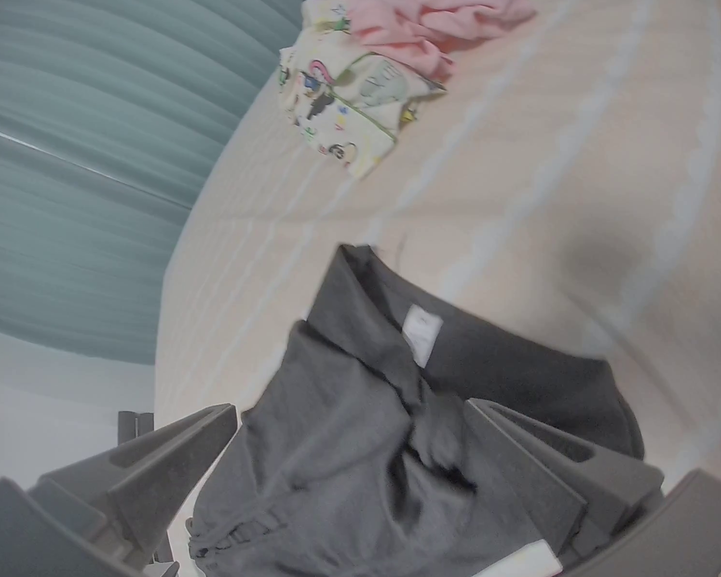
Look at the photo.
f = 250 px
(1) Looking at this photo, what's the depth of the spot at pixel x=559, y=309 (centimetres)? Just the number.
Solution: 10.4
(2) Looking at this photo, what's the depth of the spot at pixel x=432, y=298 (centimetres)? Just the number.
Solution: 15.0
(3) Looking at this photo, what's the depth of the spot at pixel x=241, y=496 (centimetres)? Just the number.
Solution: 20.6
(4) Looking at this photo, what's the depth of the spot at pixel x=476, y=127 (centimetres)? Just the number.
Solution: 15.6
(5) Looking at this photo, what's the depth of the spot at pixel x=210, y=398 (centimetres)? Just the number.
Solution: 33.2
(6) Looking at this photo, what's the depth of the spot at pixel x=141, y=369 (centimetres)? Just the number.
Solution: 169.7
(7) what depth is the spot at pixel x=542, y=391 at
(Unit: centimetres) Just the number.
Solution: 9.3
